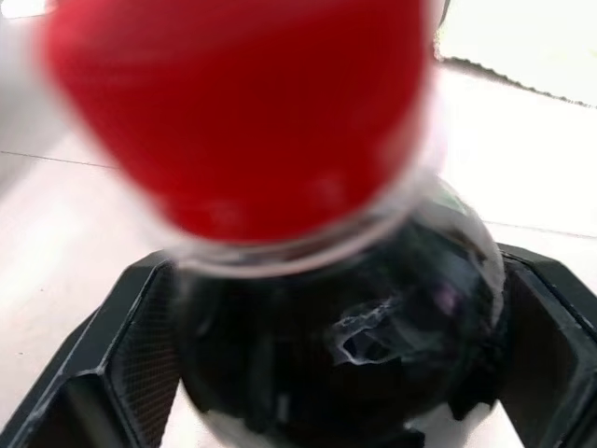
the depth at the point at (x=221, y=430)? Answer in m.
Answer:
It's roughly 0.070 m from the lens.
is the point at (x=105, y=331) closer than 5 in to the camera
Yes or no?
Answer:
yes
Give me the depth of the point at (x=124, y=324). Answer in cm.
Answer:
Roughly 6.2 cm from the viewpoint.
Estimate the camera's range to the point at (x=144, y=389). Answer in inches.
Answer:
Roughly 2.6 in.
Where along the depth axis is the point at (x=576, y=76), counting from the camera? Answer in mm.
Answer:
Roughly 221 mm.
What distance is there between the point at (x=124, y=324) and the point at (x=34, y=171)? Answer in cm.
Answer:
Best guess: 21.5 cm.
